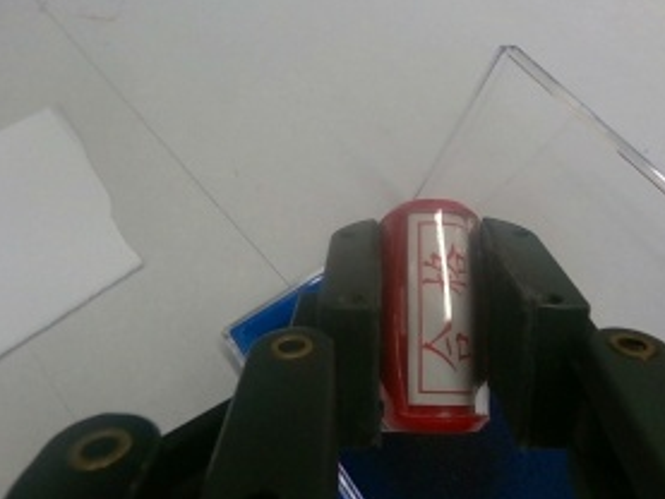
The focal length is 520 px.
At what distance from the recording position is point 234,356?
0.210 m

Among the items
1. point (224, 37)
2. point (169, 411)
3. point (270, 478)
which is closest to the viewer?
point (270, 478)

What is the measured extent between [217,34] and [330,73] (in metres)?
0.068

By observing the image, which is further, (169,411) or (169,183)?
(169,183)

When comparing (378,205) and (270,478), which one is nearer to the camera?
(270,478)

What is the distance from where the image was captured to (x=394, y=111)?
26.3cm

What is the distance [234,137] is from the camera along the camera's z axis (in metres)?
0.258

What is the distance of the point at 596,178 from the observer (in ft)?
0.792

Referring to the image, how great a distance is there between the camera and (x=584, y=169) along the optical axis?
244mm

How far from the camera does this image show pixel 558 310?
6.7 centimetres

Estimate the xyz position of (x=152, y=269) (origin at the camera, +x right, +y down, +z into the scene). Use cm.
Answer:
(-7.5, 0.8, 22.7)

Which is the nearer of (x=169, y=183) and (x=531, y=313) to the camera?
(x=531, y=313)

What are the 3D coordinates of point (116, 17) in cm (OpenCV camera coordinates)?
(-12.0, -12.9, 29.9)

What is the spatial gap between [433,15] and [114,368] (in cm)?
24.6

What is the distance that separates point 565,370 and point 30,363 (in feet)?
0.676

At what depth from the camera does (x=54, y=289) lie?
224 mm

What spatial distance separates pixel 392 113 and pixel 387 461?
0.542 feet

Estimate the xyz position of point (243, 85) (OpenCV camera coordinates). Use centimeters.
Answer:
(-4.5, -8.5, 27.3)

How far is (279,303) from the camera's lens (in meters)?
0.201

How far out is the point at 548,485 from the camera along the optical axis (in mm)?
170

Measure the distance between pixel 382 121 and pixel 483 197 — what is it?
6.5cm

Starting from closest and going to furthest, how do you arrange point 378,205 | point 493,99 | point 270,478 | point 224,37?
point 270,478
point 378,205
point 493,99
point 224,37

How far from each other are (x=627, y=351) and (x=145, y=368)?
0.607ft
